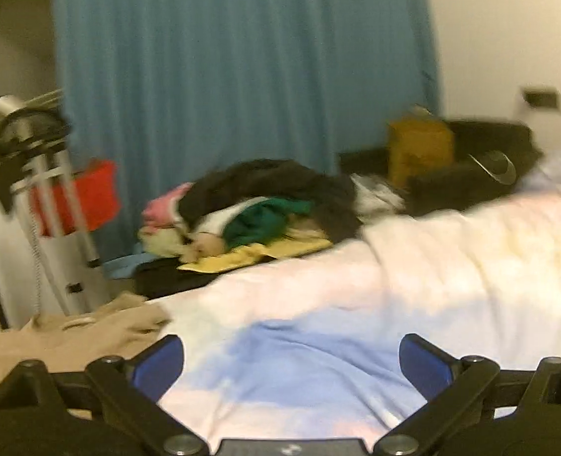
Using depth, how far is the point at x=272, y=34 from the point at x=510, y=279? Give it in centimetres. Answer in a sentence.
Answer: Measured in 3D, the distance from the point at x=272, y=34 to the point at x=510, y=279 is 136.2 cm.
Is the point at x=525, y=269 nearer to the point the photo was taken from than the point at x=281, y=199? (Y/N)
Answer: Y
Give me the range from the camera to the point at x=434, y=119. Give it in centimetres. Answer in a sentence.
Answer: The camera sees the point at x=434, y=119 at a depth of 155.1 cm.
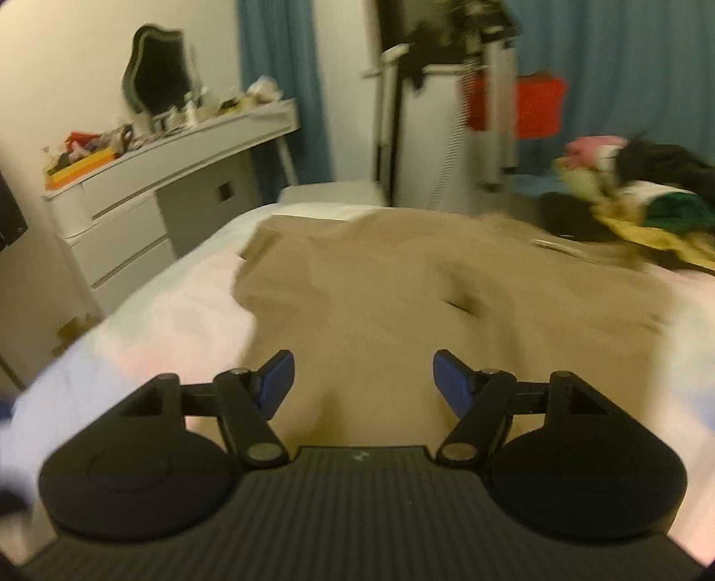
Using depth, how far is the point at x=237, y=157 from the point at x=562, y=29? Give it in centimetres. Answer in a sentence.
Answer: Measured in 3D, the distance from the point at x=237, y=157 to the point at x=562, y=29 is 168.5 cm.
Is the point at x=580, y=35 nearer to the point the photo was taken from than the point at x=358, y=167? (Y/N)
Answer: Y
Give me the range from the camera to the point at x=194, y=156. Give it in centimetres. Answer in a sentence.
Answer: The camera sees the point at x=194, y=156 at a depth of 105.0 cm.
